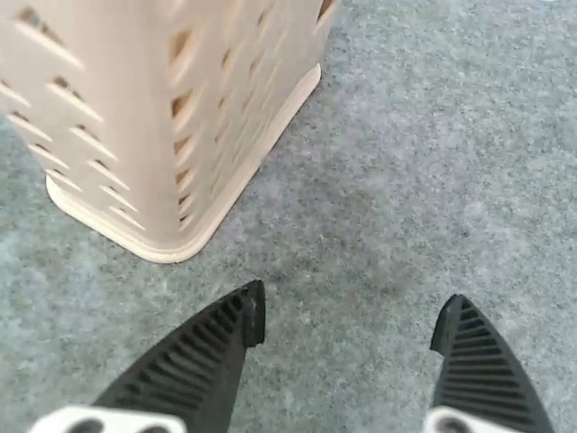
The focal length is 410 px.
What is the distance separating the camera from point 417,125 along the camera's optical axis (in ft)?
0.657

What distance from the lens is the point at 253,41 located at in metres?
0.099

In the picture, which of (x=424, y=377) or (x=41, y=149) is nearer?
(x=41, y=149)

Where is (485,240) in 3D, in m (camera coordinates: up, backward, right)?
(-0.011, -0.181, 0.089)

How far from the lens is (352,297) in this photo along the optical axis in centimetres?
16.2

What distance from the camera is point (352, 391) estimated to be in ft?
0.489

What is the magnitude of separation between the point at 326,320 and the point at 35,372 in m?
0.100

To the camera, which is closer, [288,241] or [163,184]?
[163,184]

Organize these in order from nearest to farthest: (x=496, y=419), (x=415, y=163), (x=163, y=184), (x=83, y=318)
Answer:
(x=496, y=419) → (x=163, y=184) → (x=83, y=318) → (x=415, y=163)

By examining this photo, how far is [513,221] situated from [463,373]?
0.396ft

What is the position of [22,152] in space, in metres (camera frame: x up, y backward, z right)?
(0.024, -0.161, -0.103)

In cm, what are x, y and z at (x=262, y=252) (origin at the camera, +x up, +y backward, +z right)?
(-1.5, -16.2, -0.8)

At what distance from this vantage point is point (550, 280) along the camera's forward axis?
7.06 inches

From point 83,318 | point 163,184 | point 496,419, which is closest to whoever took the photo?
point 496,419

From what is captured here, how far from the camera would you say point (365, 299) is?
16.2cm

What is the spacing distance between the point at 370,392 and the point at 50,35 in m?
0.144

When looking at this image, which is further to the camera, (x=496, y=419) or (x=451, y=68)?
(x=451, y=68)

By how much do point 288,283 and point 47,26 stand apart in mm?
116

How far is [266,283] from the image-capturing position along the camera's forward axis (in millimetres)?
158

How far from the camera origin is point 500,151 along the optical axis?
0.203 m

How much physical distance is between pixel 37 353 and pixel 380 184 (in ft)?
0.480

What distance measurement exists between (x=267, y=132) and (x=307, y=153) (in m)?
0.021

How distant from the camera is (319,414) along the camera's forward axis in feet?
0.473
